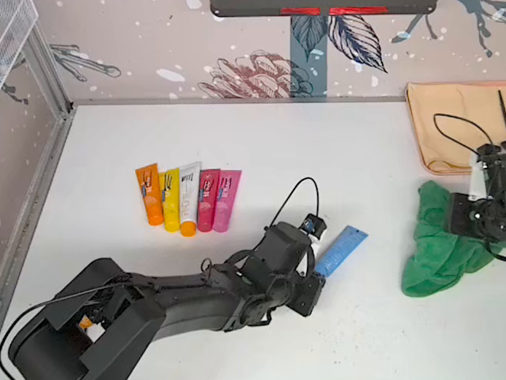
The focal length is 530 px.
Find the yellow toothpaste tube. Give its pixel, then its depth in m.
(170, 180), 1.081 m
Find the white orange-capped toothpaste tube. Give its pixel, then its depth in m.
(190, 173), 1.087 m
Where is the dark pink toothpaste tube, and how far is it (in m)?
(208, 186), 1.068 m
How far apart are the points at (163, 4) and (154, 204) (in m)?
0.410
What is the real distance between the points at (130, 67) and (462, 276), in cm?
83.6
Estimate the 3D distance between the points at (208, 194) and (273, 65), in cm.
35.3
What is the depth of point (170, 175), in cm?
109.0
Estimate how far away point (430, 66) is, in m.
1.229
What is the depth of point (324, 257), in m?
0.951
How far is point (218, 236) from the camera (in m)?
1.016
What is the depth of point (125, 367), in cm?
46.9
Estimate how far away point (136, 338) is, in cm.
46.6
